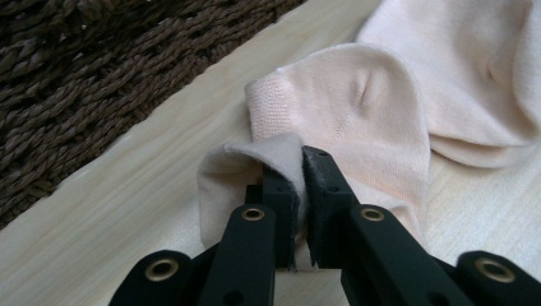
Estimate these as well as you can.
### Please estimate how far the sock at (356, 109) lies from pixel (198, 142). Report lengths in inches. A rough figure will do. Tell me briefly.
Measured in 3D, the distance from the sock at (356, 109) to pixel (198, 142) is 3 in.

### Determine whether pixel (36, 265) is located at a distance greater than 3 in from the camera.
yes

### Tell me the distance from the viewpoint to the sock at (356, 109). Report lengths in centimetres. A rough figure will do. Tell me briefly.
The camera is separated from the sock at (356, 109) by 11 cm.

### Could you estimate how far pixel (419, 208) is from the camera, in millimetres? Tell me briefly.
Measured from the camera, pixel (419, 208) is 99 mm away.

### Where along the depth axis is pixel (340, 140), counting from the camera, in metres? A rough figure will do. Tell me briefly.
The distance between the lens and pixel (340, 140) is 0.12 m.

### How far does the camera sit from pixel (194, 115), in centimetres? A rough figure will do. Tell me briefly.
The camera sees pixel (194, 115) at a depth of 15 cm.

